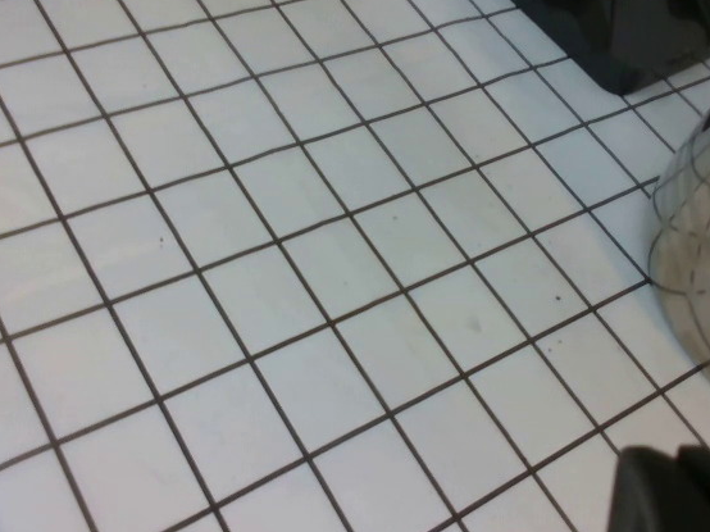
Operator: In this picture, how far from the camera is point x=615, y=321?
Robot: 36.1 centimeters
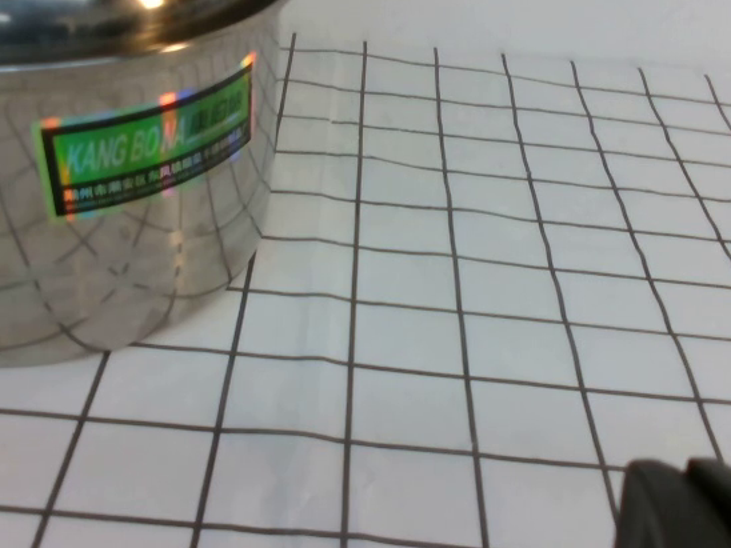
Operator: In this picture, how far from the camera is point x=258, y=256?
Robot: 36.3 centimeters
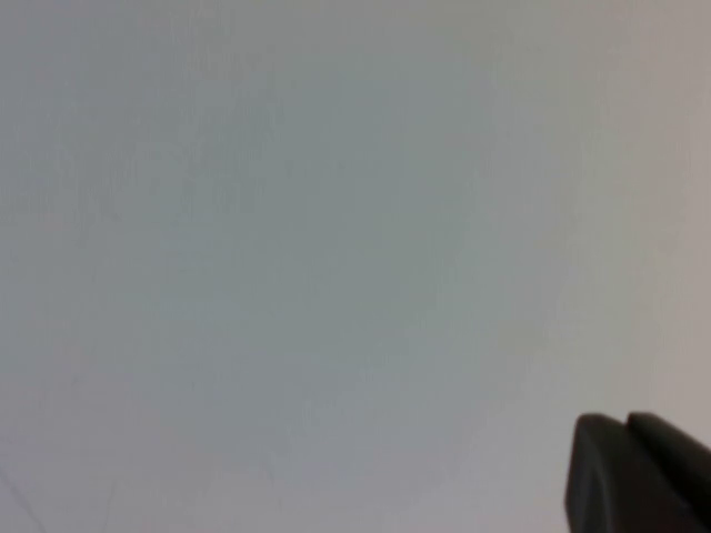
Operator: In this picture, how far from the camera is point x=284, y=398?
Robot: 51.1 centimeters
